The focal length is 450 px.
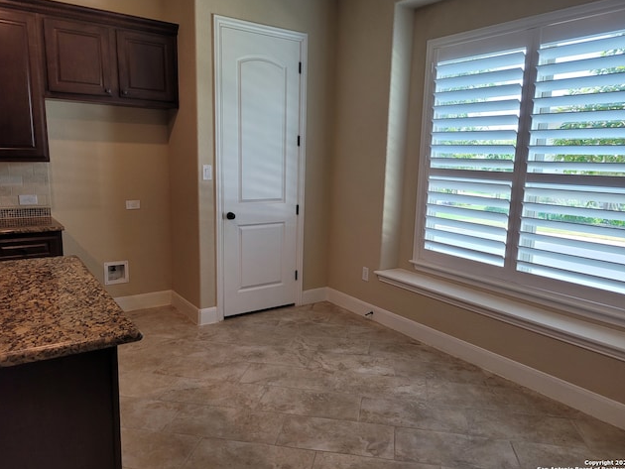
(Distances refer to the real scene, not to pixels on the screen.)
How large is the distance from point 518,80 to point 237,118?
218cm

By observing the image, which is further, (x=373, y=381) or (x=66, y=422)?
(x=373, y=381)

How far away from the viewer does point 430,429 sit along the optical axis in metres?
2.47

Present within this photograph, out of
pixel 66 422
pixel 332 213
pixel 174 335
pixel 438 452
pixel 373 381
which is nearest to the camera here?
pixel 66 422

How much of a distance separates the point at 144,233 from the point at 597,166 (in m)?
3.66

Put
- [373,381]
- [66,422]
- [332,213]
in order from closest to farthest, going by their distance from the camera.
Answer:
[66,422] → [373,381] → [332,213]

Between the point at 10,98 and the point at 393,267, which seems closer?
the point at 10,98

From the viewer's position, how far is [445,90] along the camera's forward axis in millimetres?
3500

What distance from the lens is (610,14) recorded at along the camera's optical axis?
2574 millimetres

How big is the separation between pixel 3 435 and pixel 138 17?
3.42 m

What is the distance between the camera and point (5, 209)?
3.62 m

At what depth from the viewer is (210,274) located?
391cm

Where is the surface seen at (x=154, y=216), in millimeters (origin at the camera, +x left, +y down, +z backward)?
(1499, -169, -4273)

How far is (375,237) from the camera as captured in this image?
13.2 ft

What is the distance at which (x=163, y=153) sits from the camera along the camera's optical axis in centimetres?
423

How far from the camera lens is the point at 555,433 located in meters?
2.44

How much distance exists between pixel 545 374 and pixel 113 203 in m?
3.68

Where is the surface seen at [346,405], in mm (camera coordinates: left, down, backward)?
(-206, 1026, -2705)

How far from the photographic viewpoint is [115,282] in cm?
417

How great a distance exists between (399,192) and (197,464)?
2.67m

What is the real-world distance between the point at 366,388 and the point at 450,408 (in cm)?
53

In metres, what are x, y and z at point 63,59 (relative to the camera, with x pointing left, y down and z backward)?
(1.90, -1.34, -3.45)

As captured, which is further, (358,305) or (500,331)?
(358,305)
